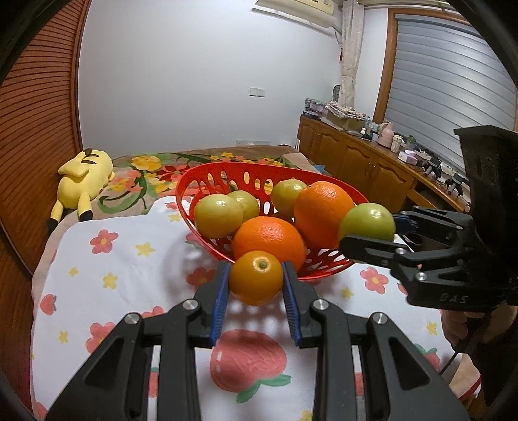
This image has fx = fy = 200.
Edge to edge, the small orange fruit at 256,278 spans 31 millimeters.
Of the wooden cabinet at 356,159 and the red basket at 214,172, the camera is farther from the wooden cabinet.
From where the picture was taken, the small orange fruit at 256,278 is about 100 millimeters away.
